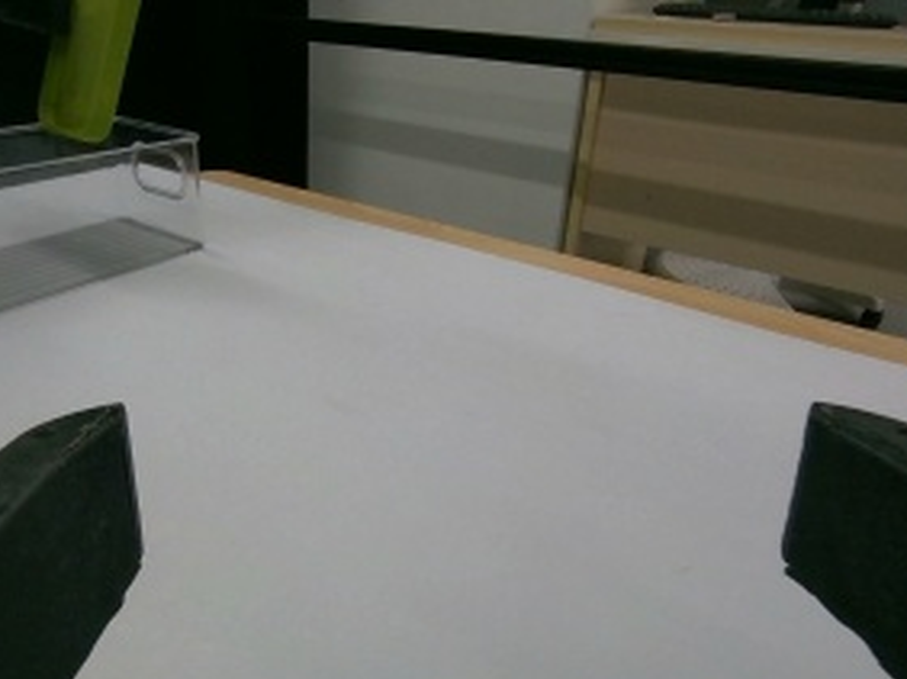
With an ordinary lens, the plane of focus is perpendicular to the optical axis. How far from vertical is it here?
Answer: 25°
